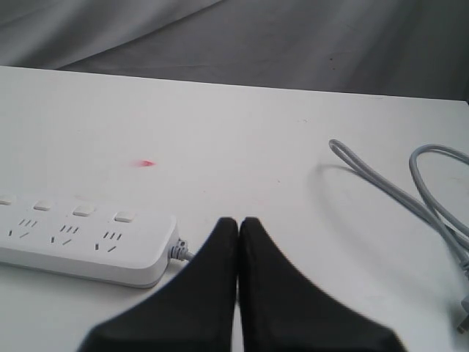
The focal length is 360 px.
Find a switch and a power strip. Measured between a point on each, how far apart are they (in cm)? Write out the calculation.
Switch: at (83, 210), depth ≈ 35.2 cm
Power strip: at (110, 243), depth ≈ 31.5 cm
Gap across the image ≈ 4.5 cm
Depth gap = 35.2 − 31.5 = 3.7 cm
Distance = √(gap across the image² + depth gap²) = √(4.5² + 3.7²) = 5.8 cm
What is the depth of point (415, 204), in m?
0.411
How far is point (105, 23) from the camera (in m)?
1.199
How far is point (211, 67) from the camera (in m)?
1.243
